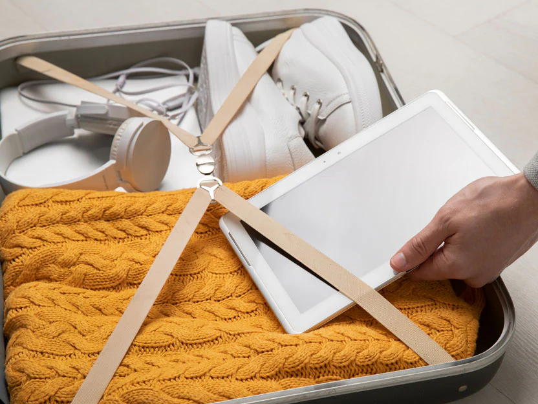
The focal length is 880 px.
To fit around the headphone ear cup at pixel (141, 153), the fingers should spread 70 millimeters.
Side to side, the width of the white sneaker at pixel (255, 120) is about 84 millimeters.
Of the tangled cord and the white tablet, the one with the larger depth is the tangled cord.
Measured along its longest side, the white tablet is about 236 millimeters.
The straight-line distance between the beige elastic strap at pixel (336, 277) and the white sneaker at pixel (255, 120) is 204 millimeters.
Going straight from the white tablet at pixel (362, 204) to the tangled cord at pixel (150, 103) covers 310 millimeters.
